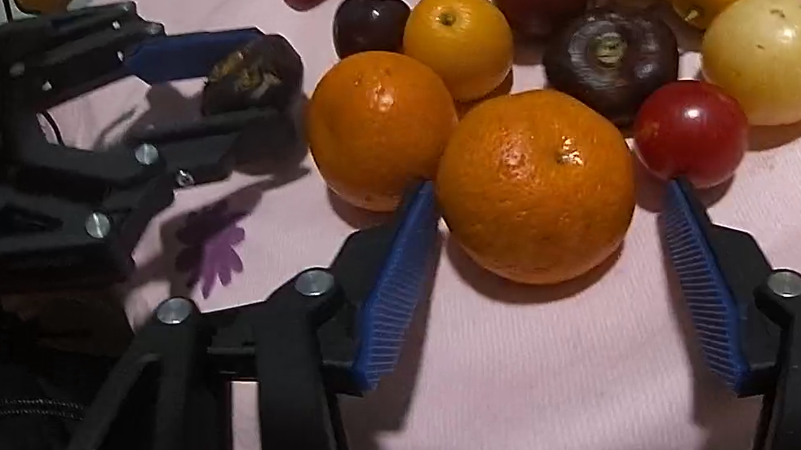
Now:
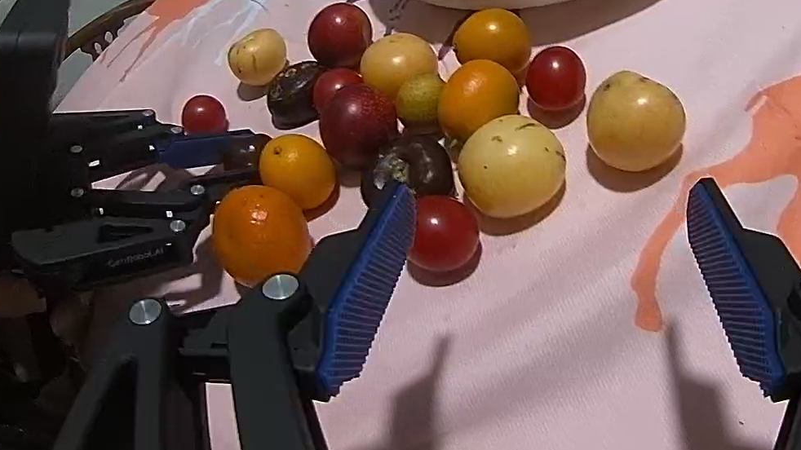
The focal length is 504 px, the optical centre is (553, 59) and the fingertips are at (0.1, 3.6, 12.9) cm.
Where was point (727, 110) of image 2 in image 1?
out of view
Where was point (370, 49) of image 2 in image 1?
out of view
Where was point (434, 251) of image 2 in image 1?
[694, 155]
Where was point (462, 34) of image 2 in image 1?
out of view
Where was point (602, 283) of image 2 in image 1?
out of view
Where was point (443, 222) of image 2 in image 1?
[705, 116]
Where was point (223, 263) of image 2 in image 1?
[320, 166]
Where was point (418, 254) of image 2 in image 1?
[674, 158]
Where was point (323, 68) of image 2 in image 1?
out of view
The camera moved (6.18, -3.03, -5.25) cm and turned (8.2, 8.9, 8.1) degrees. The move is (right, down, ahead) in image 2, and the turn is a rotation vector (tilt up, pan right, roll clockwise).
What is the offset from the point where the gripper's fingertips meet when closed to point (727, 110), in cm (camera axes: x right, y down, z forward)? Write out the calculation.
Match in image 1: out of view, so can't triangulate
Depth: about 21.6 cm
Right of the camera: about 7.8 cm
Down from the camera: about 2.3 cm
Offset = (right, down, depth) - fingertips = (7.8, 2.3, 21.6) - (0.1, 3.6, 12.9) = (7.7, -1.3, 8.7) cm
Would the fingertips close on that exact spot? no
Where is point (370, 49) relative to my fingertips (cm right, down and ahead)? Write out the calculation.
Match in image 1: out of view, so can't triangulate
Depth: about 25.8 cm
Right of the camera: about -9.8 cm
Down from the camera: about -0.5 cm
Offset = (right, down, depth) - fingertips = (-9.8, -0.5, 25.8) - (0.1, 3.6, 12.9) = (-9.9, -4.1, 12.9) cm
Would the fingertips close on that exact spot? no
